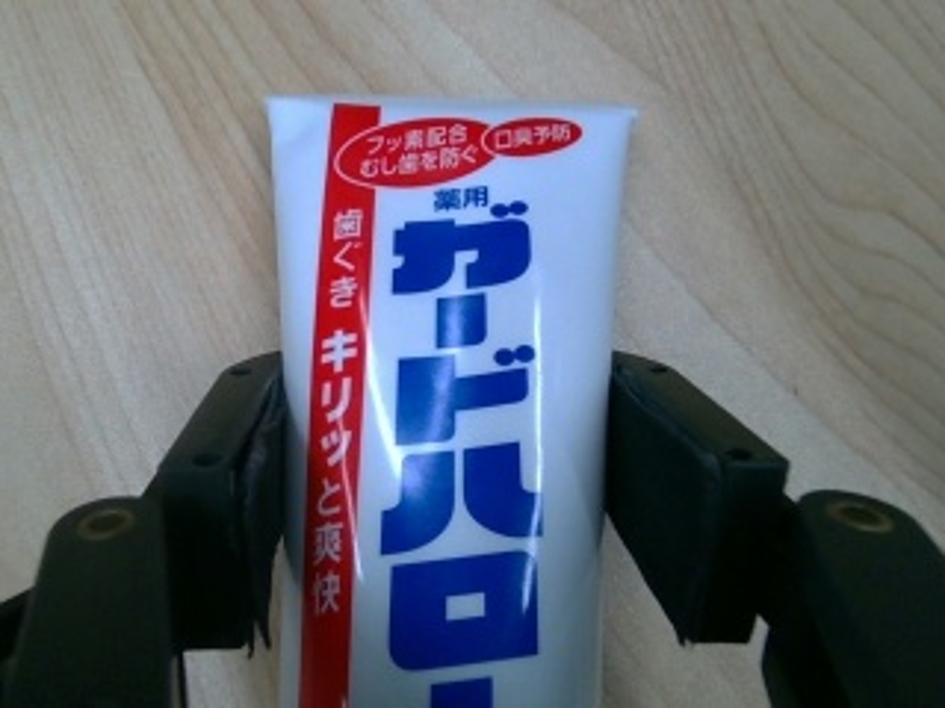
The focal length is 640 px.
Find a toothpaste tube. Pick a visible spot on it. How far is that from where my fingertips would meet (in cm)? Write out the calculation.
Where the fingertips would meet: pixel (442, 391), depth ≈ 11.2 cm
Toothpaste tube: pixel (447, 199), depth ≈ 8.3 cm
Forward = object depth − fingertip depth = 8.3 − 11.2 = -2.9 cm
Right of the fingertips ≈ -0.2 cm
Down from the fingertips ≈ -2.7 cm
Distance = √(forward² + right² + down²) = √((-2.9)² + (-0.2)² + (-2.7)²) = 4.0 cm
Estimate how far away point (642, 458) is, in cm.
7.8
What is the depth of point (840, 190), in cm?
11.7
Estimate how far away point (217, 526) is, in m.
0.064
